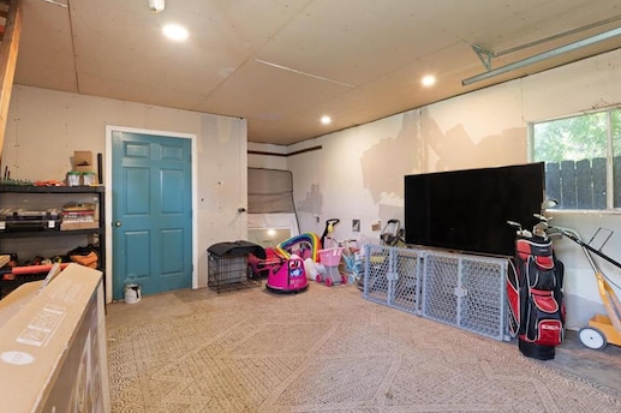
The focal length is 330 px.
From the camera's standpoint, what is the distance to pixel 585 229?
2975mm

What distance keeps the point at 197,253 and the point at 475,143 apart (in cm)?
387

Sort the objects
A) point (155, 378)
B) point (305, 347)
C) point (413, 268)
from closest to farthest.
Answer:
1. point (155, 378)
2. point (305, 347)
3. point (413, 268)

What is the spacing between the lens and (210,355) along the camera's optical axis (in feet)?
8.63

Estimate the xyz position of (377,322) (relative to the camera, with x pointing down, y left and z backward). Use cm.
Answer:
(118, -68, -333)

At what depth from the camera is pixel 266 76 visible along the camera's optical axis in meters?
3.53

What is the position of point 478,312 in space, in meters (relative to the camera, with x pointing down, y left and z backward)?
(1.02, -1.61, -3.12)

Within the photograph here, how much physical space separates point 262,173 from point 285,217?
1.02m

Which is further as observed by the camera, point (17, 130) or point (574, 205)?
point (17, 130)

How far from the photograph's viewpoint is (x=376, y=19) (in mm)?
2463

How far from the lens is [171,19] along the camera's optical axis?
8.16ft

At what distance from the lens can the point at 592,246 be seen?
2931mm

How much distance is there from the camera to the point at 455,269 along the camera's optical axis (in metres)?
3.35

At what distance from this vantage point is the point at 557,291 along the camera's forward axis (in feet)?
8.60

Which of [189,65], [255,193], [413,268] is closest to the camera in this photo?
[189,65]

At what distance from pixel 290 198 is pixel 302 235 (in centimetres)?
182

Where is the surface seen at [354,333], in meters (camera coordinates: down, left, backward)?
(1.19, -0.41, -3.05)

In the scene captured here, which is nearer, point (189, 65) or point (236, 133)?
point (189, 65)

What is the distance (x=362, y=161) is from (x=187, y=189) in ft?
8.82

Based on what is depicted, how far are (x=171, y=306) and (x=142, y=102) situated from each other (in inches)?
102

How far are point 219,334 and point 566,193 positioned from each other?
352cm

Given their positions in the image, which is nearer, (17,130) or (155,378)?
(155,378)

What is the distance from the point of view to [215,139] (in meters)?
4.96
